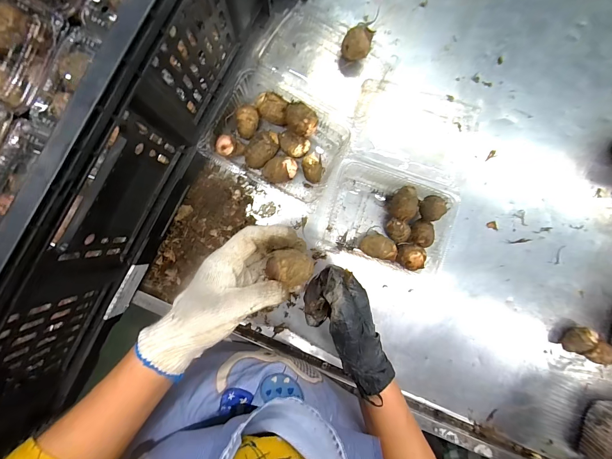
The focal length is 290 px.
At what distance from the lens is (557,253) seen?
464 millimetres

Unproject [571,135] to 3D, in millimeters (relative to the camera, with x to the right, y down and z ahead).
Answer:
(421, -149, 465)

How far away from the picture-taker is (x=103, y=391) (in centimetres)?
24.6

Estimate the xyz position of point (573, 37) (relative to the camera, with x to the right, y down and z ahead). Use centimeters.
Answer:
(40.7, -29.3, 44.6)

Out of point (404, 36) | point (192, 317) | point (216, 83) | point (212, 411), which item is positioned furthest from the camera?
point (404, 36)

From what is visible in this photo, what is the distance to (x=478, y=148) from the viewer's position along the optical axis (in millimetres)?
451

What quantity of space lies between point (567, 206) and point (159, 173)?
1.970 feet

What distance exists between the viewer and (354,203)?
1.450 ft

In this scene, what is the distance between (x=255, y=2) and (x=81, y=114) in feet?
0.858

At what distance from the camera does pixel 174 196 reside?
0.382 metres

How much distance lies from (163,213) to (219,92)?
170mm

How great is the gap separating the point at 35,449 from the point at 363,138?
0.476 meters

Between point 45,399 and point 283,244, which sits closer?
point 283,244

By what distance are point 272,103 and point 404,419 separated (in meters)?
0.403

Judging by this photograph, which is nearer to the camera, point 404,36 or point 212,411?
point 212,411

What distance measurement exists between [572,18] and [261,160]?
517 millimetres

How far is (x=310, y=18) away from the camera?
42.1 centimetres

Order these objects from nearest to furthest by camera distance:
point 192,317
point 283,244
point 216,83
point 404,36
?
1. point 192,317
2. point 283,244
3. point 216,83
4. point 404,36

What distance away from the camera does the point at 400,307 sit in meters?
0.453

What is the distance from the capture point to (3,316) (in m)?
0.208

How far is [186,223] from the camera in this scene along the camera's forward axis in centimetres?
40.5

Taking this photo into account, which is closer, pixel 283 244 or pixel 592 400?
pixel 283 244

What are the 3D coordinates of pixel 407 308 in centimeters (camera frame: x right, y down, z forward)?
(15.8, 12.3, 45.4)
